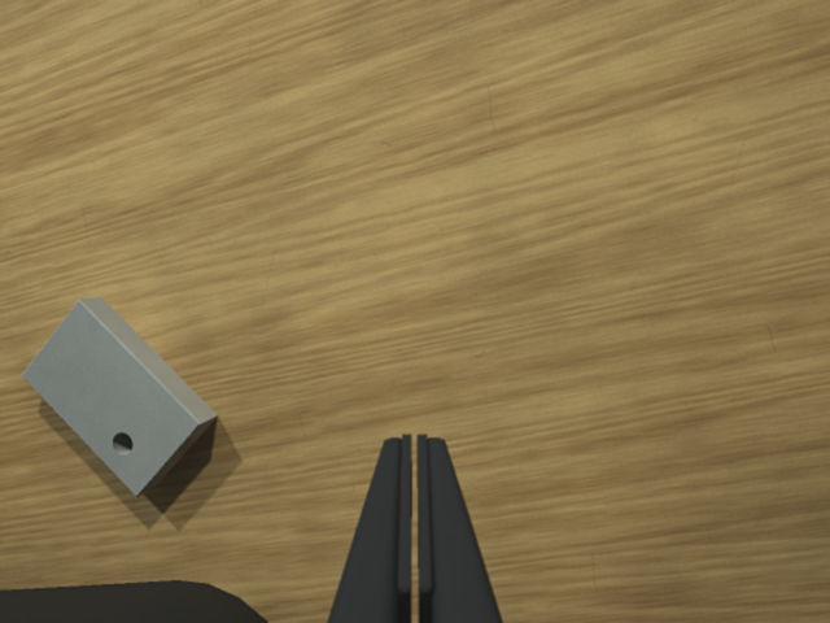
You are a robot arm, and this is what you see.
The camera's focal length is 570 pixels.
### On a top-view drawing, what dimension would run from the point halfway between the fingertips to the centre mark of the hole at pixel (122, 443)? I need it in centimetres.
12.8

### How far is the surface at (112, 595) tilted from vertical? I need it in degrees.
0

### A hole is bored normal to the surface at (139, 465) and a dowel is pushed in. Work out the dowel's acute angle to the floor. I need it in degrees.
90

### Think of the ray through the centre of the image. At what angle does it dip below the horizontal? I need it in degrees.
78

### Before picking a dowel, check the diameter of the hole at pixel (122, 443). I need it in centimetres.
0.9

